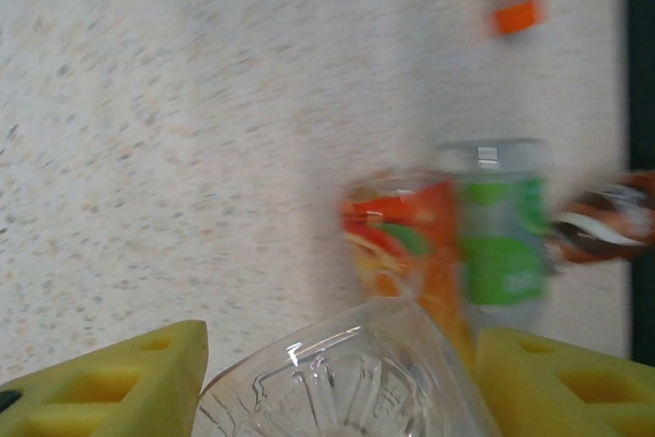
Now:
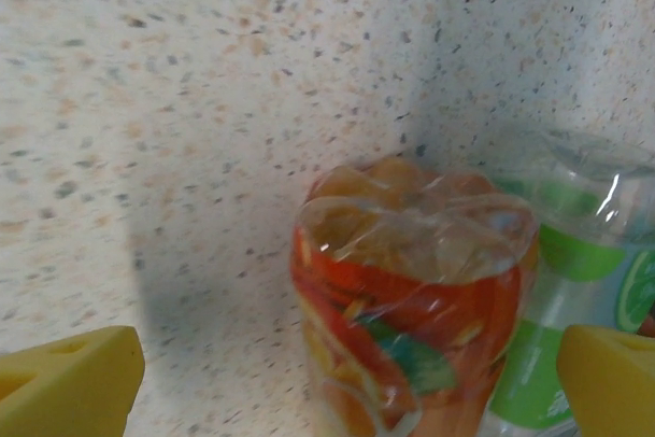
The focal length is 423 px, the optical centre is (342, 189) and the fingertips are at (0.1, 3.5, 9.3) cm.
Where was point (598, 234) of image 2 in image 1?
[487, 178]
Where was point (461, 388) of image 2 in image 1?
[434, 251]
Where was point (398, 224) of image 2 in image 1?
[382, 182]
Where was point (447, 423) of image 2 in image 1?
[435, 276]
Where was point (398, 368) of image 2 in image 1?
[400, 244]
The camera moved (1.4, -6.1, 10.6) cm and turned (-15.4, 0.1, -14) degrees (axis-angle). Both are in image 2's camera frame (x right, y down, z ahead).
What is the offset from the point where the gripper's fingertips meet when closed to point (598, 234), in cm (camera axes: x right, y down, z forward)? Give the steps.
Same point in image 1: (487, 178)
Lens distortion: small
With the camera's turn undone = (487, 178) rotated by (15.4, -0.1, 14) degrees = (503, 99)
Shift in y = 99 - 234 = -135 px
Pixels from centre = 99 - 189 = -90 px
Depth = (focal length * move down - pixels from centre * move ahead) / shift = (423 * (-6.1) - (-90) * 10.6) / (-135) = (-2580.3 - (-954)) / (-135) = -1626.3 / (-135) = 12.0 cm
Right of the camera = (x - centre x) * depth / focal length = (598 - 342) * 12.0 / 423 = 7.3 cm
Down from the camera = (y - centre y) * depth / focal length = (234 - 189) * 12.0 / 423 = 1.3 cm
Offset = (right, down, depth) - fingertips = (7.3, 1.3, 12.0) - (0.1, 3.5, 9.3) = (7.2, -2.2, 2.7) cm
Between the fingers? no
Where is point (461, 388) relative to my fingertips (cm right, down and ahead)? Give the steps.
Same point in image 1: (434, 251)
Lens distortion: small
With the camera's turn undone = (434, 251) rotated by (15.4, -0.1, 14) degrees = (429, 158)
Shift in y = 158 - 388 = -230 px
Pixels from centre = 158 - 189 = -31 px
Depth = (focal length * move down - pixels from centre * move ahead) / shift = (423 * (-6.1) - (-31) * 10.6) / (-230) = (-2580.3 - (-328.6)) / (-230) = -2251.7 / (-230) = 9.8 cm
Right of the camera = (x - centre x) * depth / focal length = (461 - 342) * 9.8 / 423 = 2.8 cm
Down from the camera = (y - centre y) * depth / focal length = (388 - 189) * 9.8 / 423 = 4.6 cm
Offset = (right, down, depth) - fingertips = (2.8, 4.6, 9.8) - (0.1, 3.5, 9.3) = (2.7, 1.1, 0.5) cm
Between the fingers? maybe
